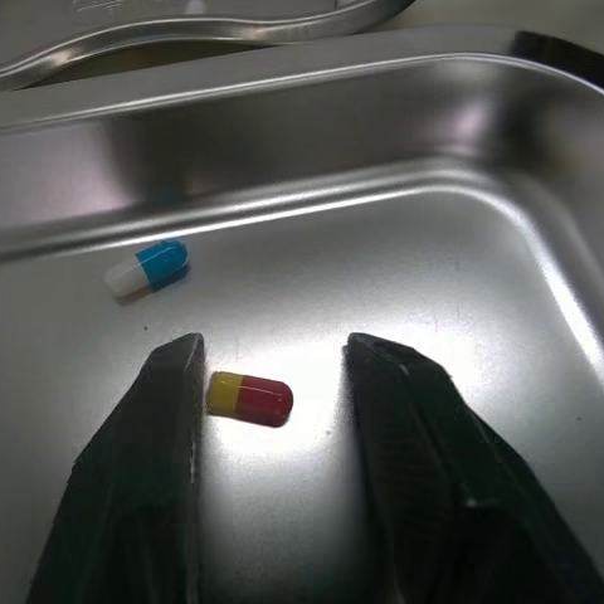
The red-yellow capsule at (251, 398), length end to end (cm)? Just the number.
Answer: 1.7
Say how far the red-yellow capsule at (251, 398) is from the blue-white capsule at (146, 266). Answer in cm. Just the number.
Answer: 3.7
